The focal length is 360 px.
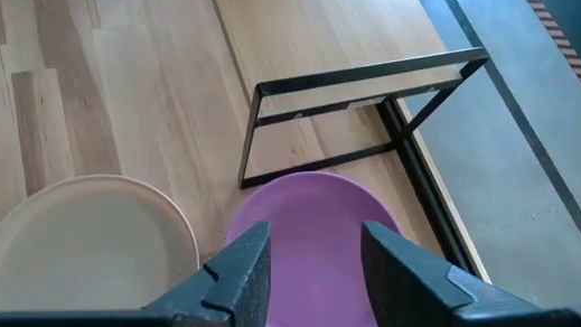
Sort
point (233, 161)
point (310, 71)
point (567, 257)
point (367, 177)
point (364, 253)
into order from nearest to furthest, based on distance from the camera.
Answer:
point (364, 253), point (310, 71), point (233, 161), point (367, 177), point (567, 257)

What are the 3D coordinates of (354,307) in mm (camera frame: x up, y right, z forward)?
(-148, 66, 371)

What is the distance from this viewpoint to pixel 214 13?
485mm

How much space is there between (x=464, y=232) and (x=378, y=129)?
16.0 centimetres

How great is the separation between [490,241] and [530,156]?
488mm

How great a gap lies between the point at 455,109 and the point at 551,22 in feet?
3.188

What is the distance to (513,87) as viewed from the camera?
176.1 cm

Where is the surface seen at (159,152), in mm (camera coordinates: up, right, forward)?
(12, -143, 394)

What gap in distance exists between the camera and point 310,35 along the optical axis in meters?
0.312

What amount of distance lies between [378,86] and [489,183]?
1.430 meters

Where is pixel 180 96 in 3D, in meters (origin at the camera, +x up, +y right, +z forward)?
(0.078, -0.129, 0.426)

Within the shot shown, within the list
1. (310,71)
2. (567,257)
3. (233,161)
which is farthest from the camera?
(567,257)

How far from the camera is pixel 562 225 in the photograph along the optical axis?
1503mm

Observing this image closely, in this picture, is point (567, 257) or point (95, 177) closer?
point (95, 177)

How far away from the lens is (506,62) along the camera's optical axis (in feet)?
5.983

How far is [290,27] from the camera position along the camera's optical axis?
0.311 meters

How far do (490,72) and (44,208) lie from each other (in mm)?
1930

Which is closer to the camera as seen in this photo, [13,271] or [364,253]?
[364,253]

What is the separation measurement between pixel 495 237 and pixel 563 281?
0.313 meters

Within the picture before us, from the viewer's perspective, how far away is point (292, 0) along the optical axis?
32.4 cm

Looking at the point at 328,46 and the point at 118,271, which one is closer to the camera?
the point at 328,46

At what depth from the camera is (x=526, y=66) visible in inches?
72.50

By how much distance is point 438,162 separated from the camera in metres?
1.490
